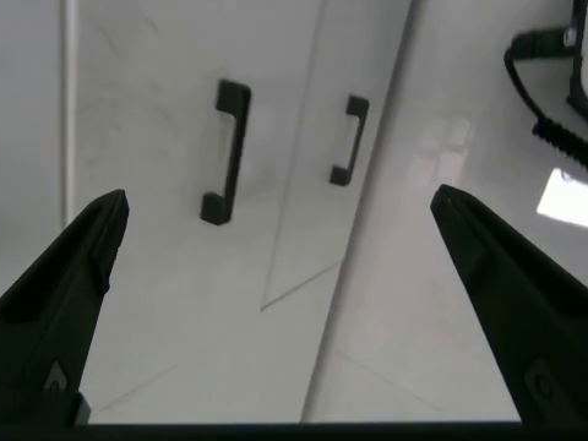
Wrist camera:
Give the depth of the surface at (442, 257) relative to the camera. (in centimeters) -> Somewhere near 64.1 cm.
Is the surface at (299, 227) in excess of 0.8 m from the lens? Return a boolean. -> false
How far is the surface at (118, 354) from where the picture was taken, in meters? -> The camera is 0.274 m from the surface at (118, 354).
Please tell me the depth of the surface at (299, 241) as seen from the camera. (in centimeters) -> 42.9 cm or so.
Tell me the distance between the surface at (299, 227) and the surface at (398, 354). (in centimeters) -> Looks like 39.7 cm.
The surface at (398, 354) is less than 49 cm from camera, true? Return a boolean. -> false
